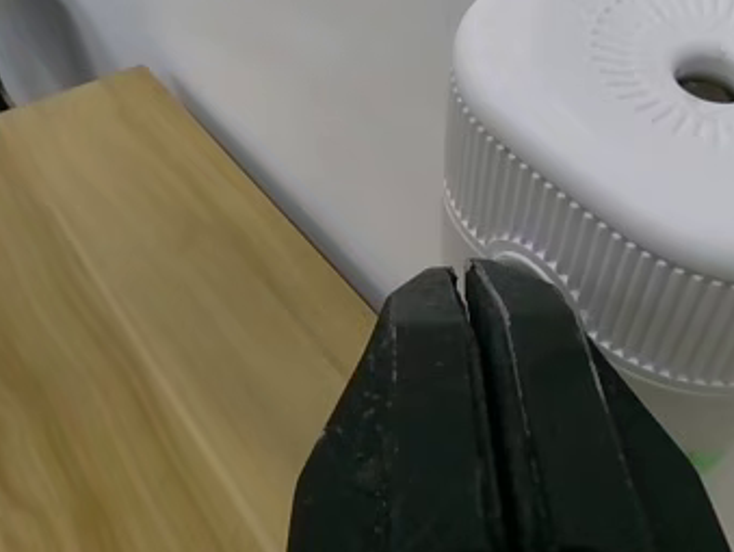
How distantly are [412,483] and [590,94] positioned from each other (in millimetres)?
50

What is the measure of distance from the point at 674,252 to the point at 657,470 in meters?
0.025

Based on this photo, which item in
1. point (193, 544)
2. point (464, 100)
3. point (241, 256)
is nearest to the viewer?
point (464, 100)

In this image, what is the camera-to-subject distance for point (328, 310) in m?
0.410

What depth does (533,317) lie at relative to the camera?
0.077 m

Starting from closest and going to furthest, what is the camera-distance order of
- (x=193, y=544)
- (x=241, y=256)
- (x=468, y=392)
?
(x=468, y=392) < (x=193, y=544) < (x=241, y=256)

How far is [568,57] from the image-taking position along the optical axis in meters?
0.096

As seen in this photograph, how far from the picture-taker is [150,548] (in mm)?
326

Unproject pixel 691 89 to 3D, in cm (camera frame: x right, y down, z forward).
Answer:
(4.0, -2.3, 10.0)

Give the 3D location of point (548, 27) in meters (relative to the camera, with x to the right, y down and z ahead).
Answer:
(0.022, -0.030, 0.099)

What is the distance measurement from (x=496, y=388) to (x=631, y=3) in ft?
0.189

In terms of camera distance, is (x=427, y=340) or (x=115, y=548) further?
(x=115, y=548)

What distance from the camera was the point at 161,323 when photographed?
405 mm

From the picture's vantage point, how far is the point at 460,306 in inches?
3.21

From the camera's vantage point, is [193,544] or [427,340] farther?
[193,544]

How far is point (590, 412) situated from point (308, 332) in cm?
33.7

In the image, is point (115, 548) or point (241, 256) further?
point (241, 256)

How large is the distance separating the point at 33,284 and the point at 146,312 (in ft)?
0.206

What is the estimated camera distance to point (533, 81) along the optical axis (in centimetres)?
9.3

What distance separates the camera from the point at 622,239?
0.281ft

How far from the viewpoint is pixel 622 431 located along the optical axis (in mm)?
69

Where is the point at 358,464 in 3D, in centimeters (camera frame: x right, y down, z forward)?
(-0.1, 1.4, 6.7)
